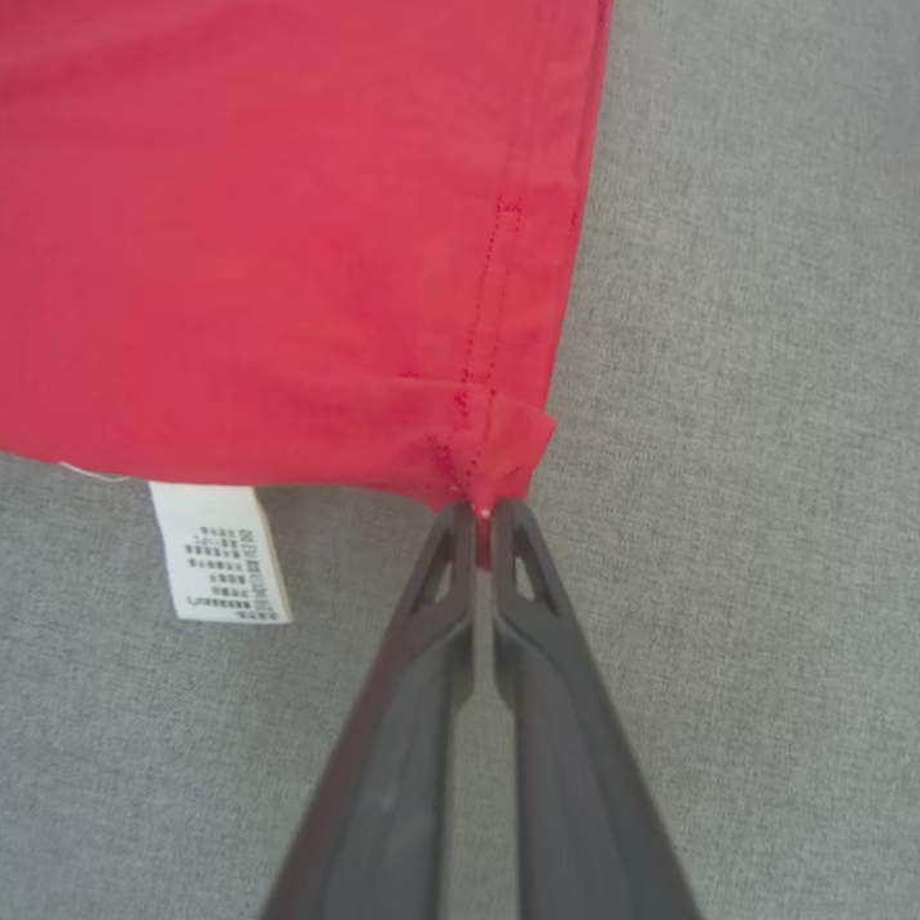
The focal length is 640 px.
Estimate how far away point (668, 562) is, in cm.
16.5
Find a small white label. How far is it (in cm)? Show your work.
Location: (215, 529)
Endpoints: (206, 485), (234, 622)
Span in the image = sqrt((234 - 206)^2 + (622 - 485)^2) = 140 px
True span ≈ 2.9 cm
Depth = focal length * true span / span in the image = 640 * 2.9 / 140 = 13.3 cm
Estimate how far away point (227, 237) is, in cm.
15.5
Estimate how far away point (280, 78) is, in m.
0.163
